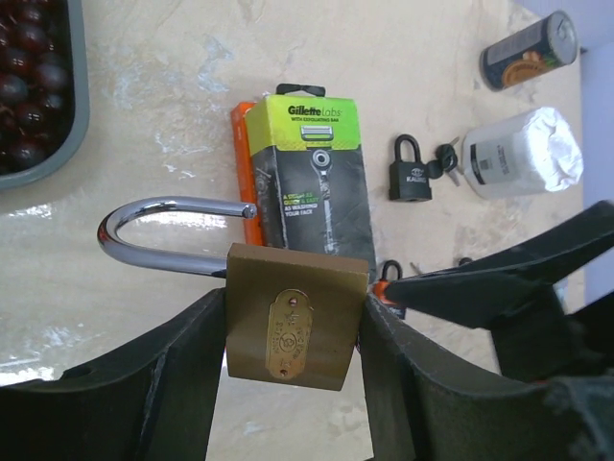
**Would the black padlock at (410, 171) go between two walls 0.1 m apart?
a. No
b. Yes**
b

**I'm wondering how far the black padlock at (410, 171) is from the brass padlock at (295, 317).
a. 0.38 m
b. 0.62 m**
a

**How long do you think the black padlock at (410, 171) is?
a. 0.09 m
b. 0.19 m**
a

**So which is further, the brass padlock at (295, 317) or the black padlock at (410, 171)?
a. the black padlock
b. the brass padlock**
a

